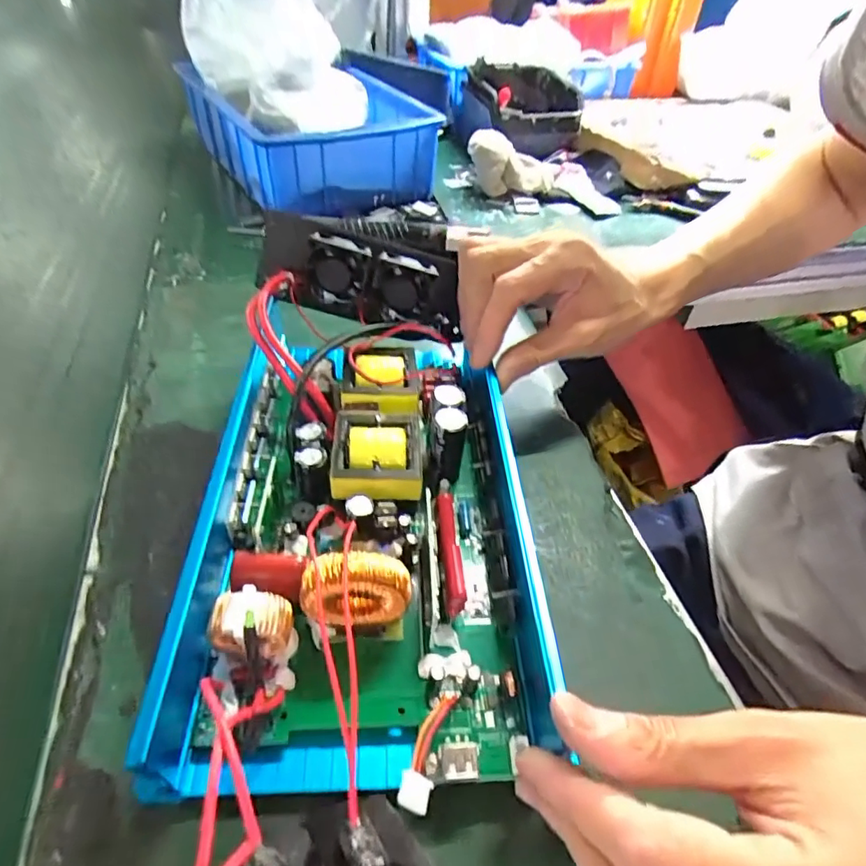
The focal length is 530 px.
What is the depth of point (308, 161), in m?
0.528
